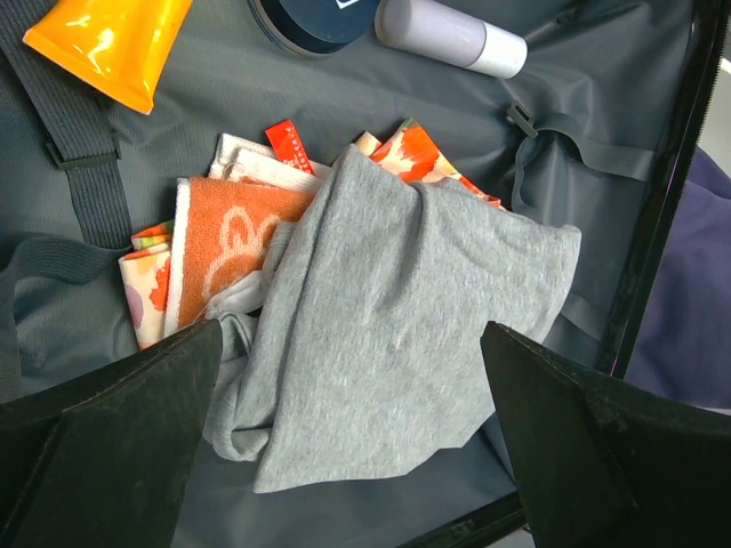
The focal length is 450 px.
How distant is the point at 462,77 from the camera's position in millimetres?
312

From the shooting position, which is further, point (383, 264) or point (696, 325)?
point (696, 325)

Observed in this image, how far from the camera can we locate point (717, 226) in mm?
480

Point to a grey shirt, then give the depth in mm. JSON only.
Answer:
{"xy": [390, 331], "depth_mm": 248}

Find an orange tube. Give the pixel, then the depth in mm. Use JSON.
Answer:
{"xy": [109, 39], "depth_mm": 176}

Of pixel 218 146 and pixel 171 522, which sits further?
pixel 218 146

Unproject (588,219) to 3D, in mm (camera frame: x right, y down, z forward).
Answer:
(186, -47, 357)

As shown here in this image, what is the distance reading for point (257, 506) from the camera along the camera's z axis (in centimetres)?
27.1

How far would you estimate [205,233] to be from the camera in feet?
0.752

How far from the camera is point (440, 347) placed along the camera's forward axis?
0.865 ft

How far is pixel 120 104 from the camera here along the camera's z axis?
0.678ft

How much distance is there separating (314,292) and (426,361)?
0.082 meters

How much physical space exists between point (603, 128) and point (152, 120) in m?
0.319

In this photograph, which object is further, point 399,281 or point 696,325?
point 696,325

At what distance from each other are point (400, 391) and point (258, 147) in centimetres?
16.4

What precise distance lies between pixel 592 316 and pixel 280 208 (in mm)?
270

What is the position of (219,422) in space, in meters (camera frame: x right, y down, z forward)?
(-0.067, 0.071, 0.219)

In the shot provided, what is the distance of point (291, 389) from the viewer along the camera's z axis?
228 millimetres

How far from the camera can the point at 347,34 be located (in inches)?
9.14
